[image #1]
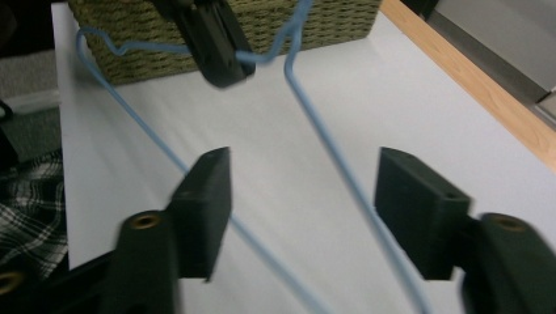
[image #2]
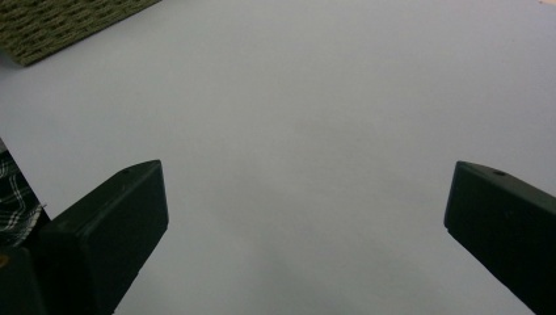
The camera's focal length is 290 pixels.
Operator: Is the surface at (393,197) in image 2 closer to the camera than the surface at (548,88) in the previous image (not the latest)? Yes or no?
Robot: yes
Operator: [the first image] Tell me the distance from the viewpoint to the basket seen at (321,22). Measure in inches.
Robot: 15.0 in
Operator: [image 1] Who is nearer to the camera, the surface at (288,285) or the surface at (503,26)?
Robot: the surface at (288,285)
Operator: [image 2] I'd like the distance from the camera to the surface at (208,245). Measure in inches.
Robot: 7.6 in
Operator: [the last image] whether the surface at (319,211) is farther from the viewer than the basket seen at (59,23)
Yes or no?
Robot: no
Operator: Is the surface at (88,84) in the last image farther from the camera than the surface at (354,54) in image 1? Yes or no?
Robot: no
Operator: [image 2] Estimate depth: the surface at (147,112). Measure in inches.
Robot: 10.8 in
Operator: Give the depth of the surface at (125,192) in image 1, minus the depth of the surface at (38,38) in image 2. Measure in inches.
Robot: -2.4 in
